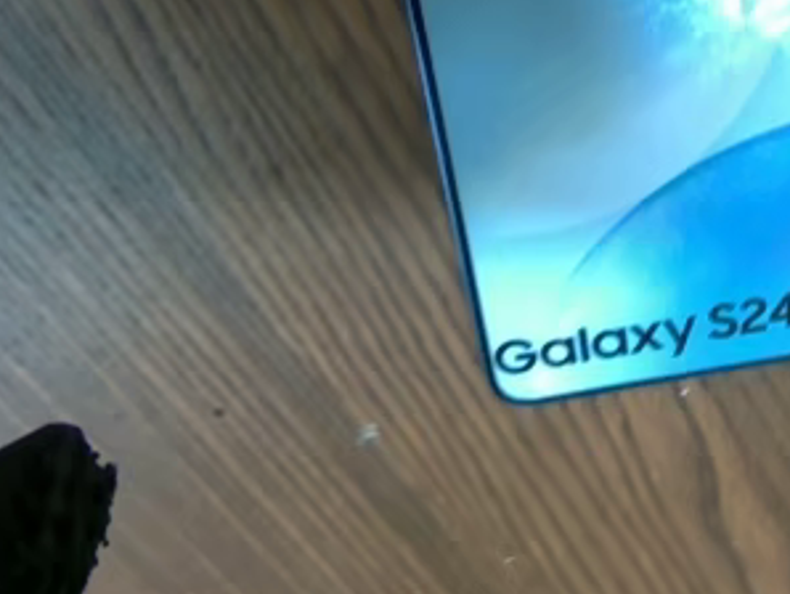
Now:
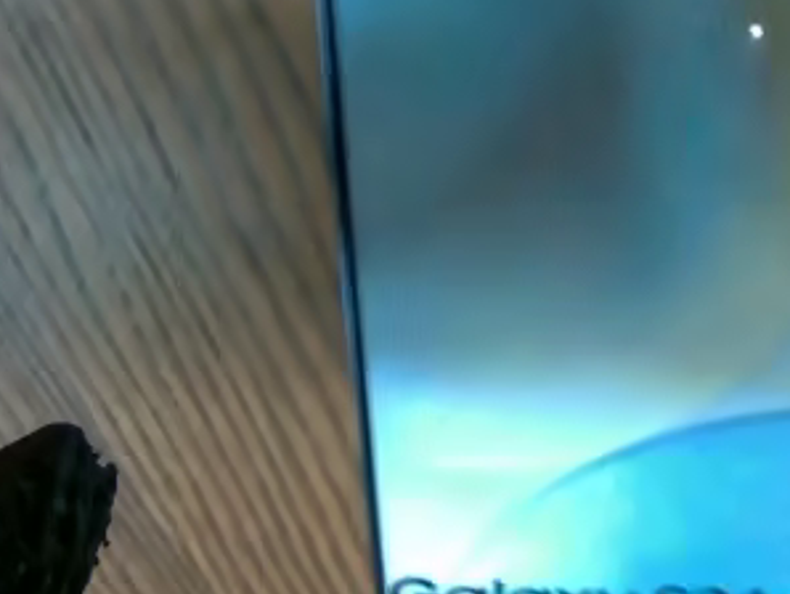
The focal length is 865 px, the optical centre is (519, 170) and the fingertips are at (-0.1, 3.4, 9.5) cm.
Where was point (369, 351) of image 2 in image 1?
[449, 132]
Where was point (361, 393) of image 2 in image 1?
[449, 178]
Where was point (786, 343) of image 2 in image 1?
[774, 70]
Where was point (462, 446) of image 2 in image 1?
[533, 210]
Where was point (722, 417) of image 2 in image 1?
[734, 144]
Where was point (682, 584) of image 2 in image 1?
[729, 300]
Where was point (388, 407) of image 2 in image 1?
[472, 184]
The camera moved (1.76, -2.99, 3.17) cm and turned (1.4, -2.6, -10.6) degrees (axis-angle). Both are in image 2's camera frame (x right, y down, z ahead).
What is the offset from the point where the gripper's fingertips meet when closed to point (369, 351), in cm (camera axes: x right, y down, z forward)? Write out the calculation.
Same point in image 1: (449, 132)
Lens distortion: small
Corrected for the turn = (449, 132) rotated by (-1.4, 2.6, 10.6) degrees = (494, 145)
Parallax in y = 145 - 351 = -206 px
Pixels from centre = 145 - 170 = -25 px
Depth = (focal length * move down - pixels from centre * move ahead) / parallax = (865 * (-2.99) - (-25) * 3.17) / (-206) = (-2586.35 - (-79.25)) / (-206) = -2507.1 / (-206) = 12.2 cm
Right of the camera = (x - centre x) * depth / focal length = (369 - 519) * 12.2 / 865 = -2.1 cm
Down from the camera = (y - centre y) * depth / focal length = (351 - 170) * 12.2 / 865 = 2.6 cm
Offset = (right, down, depth) - fingertips = (-2.1, 2.6, 12.2) - (-0.1, 3.4, 9.5) = (-2.0, -0.8, 2.7) cm
Between the fingers? no
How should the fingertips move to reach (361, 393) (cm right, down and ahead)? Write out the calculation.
Same point in image 1: (449, 178)
Lens distortion: small
Corrected for the turn = (449, 178) rotated by (-1.4, 2.6, 10.6) degrees = (486, 190)
Parallax in y = 190 - 393 = -203 px
Pixels from centre = 190 - 170 = 20 px
Depth = (focal length * move down - pixels from centre * move ahead) / parallax = (865 * (-2.99) - 20 * 3.17) / (-203) = (-2586.35 - 63.4) / (-203) = -2649.75 / (-203) = 13.1 cm
Right of the camera = (x - centre x) * depth / focal length = (361 - 519) * 13.1 / 865 = -2.4 cm
Down from the camera = (y - centre y) * depth / focal length = (393 - 170) * 13.1 / 865 = 3.4 cm
Offset = (right, down, depth) - fingertips = (-2.4, 3.4, 13.1) - (-0.1, 3.4, 9.5) = (-2.3, 0.0, 3.6) cm
Between the fingers? no
